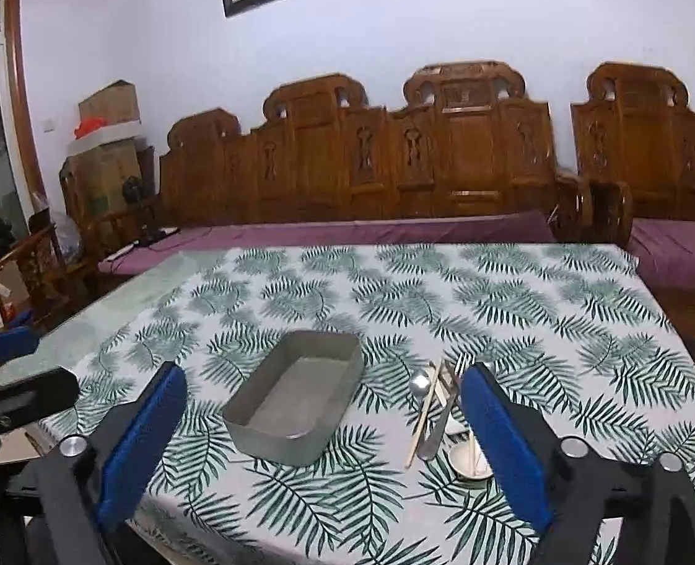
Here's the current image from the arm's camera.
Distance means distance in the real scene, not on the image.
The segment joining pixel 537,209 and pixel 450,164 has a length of 0.41 m.
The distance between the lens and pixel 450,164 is 1.50 m.
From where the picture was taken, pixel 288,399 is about 0.51 m away.
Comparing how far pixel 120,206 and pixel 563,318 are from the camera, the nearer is pixel 563,318.
